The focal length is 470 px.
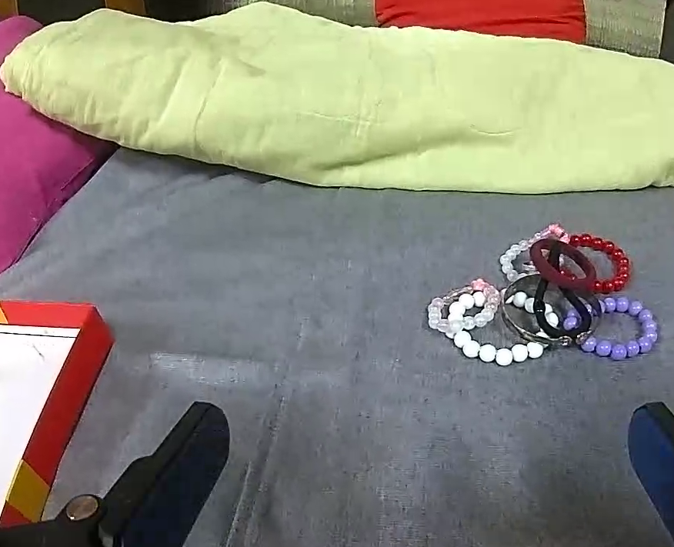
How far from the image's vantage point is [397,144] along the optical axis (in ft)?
1.345

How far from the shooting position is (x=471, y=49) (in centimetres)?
44.6

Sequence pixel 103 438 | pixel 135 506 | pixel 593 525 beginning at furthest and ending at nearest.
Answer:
pixel 103 438
pixel 593 525
pixel 135 506

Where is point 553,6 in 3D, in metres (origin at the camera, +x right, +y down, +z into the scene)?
(0.382, -0.505, 0.711)

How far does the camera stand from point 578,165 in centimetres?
38.7

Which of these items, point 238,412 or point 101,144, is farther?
point 101,144

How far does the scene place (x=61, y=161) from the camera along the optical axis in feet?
1.524

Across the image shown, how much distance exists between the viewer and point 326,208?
0.408 metres

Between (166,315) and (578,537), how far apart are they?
0.937ft

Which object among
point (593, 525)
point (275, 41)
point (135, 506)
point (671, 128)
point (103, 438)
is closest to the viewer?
point (135, 506)

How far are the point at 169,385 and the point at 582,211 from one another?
1.140 ft

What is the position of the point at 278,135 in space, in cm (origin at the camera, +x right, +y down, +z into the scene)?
(-5.5, -12.2, 41.2)

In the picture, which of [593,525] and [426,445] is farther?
[426,445]

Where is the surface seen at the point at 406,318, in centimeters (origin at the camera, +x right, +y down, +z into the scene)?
(4.3, 2.8, 29.0)

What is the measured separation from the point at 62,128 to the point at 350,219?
363 millimetres

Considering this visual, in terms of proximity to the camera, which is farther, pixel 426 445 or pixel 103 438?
pixel 103 438

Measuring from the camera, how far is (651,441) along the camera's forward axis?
0.274 ft

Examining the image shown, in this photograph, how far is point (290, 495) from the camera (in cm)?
20.6

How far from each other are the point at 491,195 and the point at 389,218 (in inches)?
3.87

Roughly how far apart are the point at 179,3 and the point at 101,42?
1.930ft

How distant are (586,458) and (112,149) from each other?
56.8 centimetres

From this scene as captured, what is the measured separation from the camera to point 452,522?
182 mm

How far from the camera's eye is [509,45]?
45.7 cm
